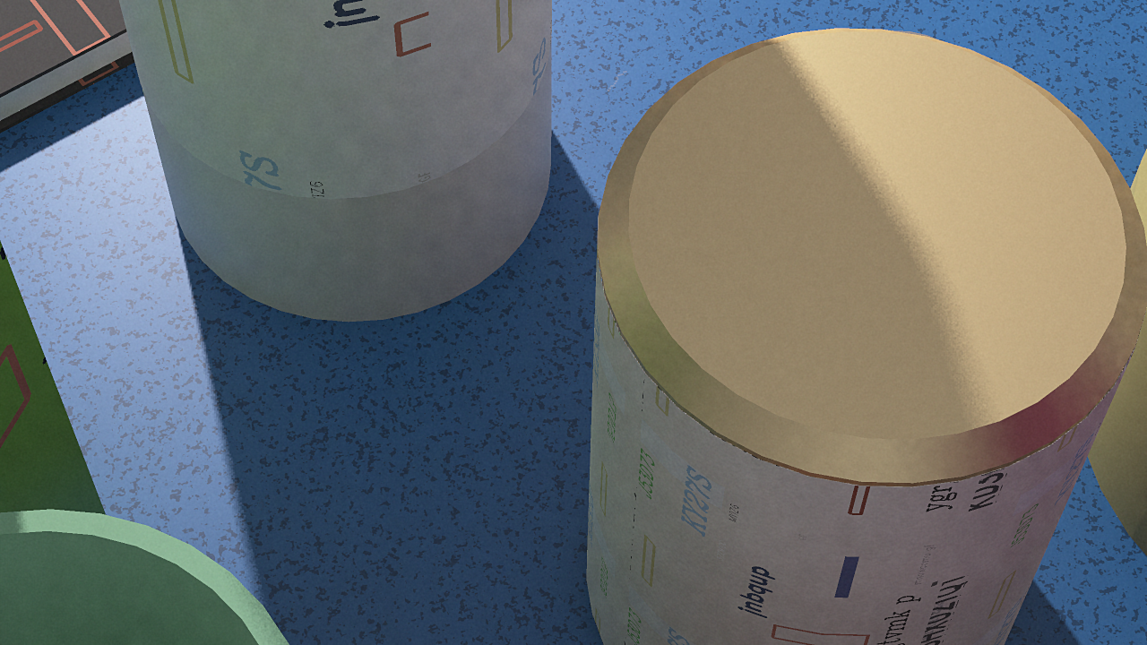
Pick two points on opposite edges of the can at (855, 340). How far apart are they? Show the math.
True size ~ 7.2 cm
Endpoints: (594, 332), (1134, 349)
Apparent size = sqrt((1134 - 594)**2 + (349 - 332)**2) = 540 px
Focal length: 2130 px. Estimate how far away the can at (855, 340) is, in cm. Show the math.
Depth = focal length * true size / apparent size = 2130 * 7.2 / 540 = 28.4 cm
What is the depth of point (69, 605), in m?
0.274
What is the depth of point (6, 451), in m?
0.315
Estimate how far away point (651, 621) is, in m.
0.331
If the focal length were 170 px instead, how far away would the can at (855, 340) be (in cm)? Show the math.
Depth = focal length * true size / apparent size = 170 * 7.2 / 540 = 2.3 cm
